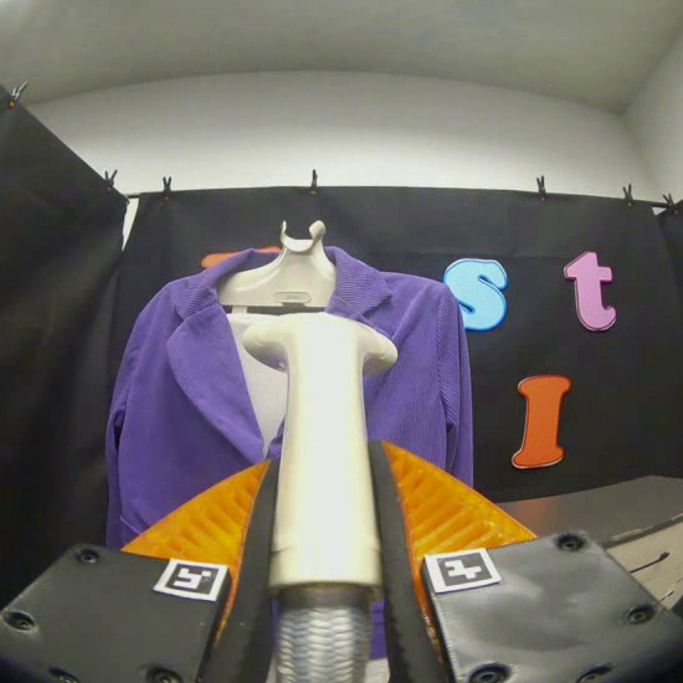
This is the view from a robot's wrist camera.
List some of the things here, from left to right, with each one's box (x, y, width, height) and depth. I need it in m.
purple jacket: [106, 247, 367, 301]; 0.428 m
white clothes hanger: [217, 221, 120, 88]; 0.542 m
blue letter s: [443, 258, 65, 72]; 1.188 m
orange letter: [512, 375, 59, 94]; 0.989 m

